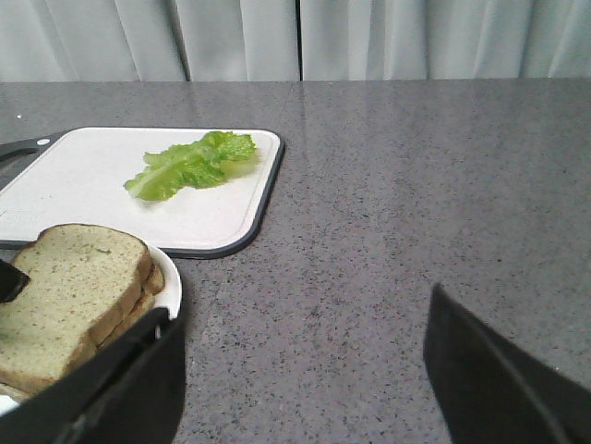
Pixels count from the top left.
(1) Which way should the gripper drift, right or left, to steer clear of the lettuce?
Solution: Right
(2) From the camera's view, is it false that the lettuce is to the right of the gripper?
Solution: Yes
